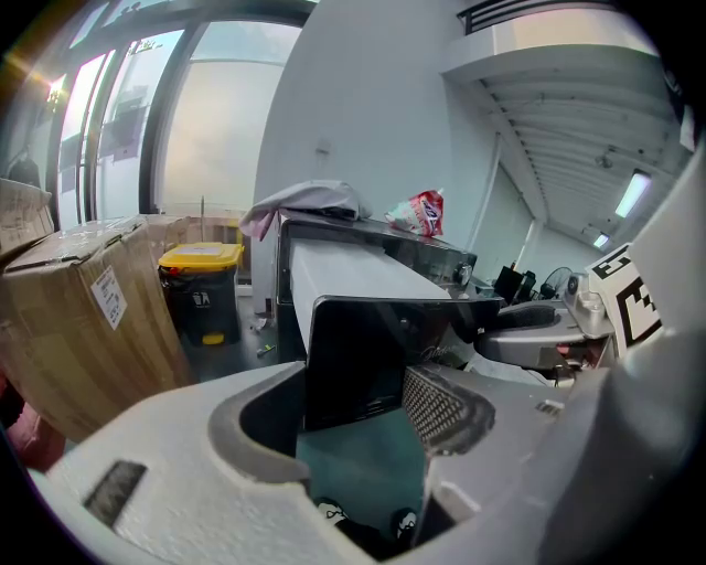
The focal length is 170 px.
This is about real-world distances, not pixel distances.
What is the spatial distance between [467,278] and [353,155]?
103.2cm

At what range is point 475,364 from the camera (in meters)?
1.092

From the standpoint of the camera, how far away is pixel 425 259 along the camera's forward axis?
33.8cm

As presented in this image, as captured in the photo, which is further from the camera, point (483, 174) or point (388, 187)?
point (483, 174)

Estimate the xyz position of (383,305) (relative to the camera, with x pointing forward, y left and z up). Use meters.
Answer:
(0.099, -0.018, -0.015)

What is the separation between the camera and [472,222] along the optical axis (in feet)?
5.721

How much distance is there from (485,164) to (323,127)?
6.350 feet

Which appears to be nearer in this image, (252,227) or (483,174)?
(252,227)

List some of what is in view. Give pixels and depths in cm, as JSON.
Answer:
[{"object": "panel", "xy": [363, 354], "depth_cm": 10.2}, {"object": "yellow-lidded bin", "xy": [201, 288], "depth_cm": 62.5}]

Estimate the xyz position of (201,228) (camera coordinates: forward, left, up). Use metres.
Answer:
(0.852, 1.013, 0.340)

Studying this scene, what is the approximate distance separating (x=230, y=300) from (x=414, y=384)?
949mm

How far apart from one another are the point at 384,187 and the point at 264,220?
102.1cm

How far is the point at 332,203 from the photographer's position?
1.203 feet

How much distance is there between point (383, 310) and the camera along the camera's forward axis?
100 millimetres

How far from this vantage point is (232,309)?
784 millimetres

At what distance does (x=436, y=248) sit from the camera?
341 millimetres

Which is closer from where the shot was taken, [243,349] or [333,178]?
[243,349]

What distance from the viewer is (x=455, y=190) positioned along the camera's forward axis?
1411 millimetres
